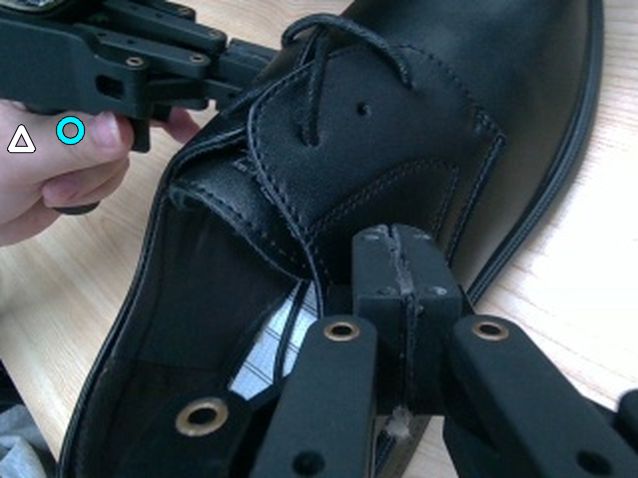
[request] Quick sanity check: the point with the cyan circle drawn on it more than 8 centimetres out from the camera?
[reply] Yes.
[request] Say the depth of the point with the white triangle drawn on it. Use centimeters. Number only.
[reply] 17.7
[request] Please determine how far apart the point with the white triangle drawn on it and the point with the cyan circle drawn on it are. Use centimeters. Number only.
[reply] 2.1
